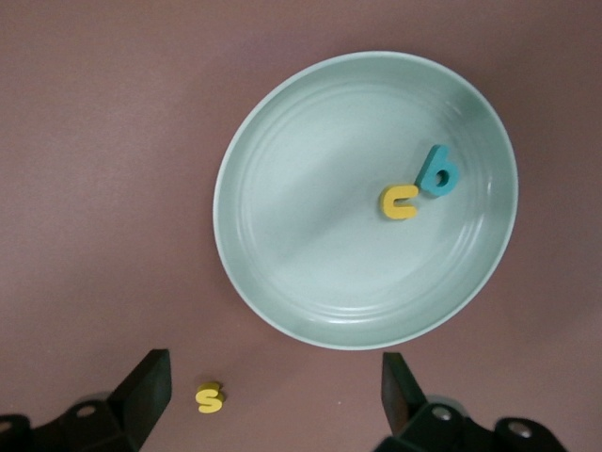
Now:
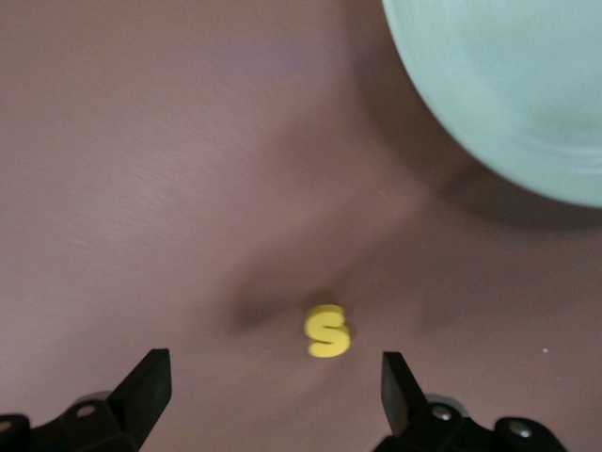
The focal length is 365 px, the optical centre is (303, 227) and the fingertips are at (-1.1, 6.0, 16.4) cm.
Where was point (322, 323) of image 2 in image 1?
[205, 395]
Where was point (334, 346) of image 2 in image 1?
[213, 406]
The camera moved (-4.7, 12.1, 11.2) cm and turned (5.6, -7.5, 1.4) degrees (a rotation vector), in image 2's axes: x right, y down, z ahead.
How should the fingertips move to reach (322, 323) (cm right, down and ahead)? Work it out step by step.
Same point in image 1: (205, 395)
Lens distortion: small
Without the rotation = (205, 395) rotated by (-5.6, 7.5, -1.4) degrees = (256, 437)
Parallax in y = 437 − 323 = 114 px
Pixels from centre = 437 − 227 = 210 px
Depth = (focal length × move down − pixels from centre × move ahead) / parallax = (365 × 12.1 − 210 × 11.2) / 114 = (4416.5 − 2352) / 114 = 2064.5 / 114 = 18.1 cm
Right of the camera = (x − centre x) × depth / focal length = (322 − 303) × 18.1 / 365 = 0.9 cm
Down from the camera = (y − centre y) × depth / focal length = (323 − 227) × 18.1 / 365 = 4.8 cm
From the fingertips = (right, down, depth) − fingertips = (0.9, 4.8, 18.1) − (-1.1, 6.0, 16.4) = (2.0, -1.2, 1.7) cm
Between the fingers? no
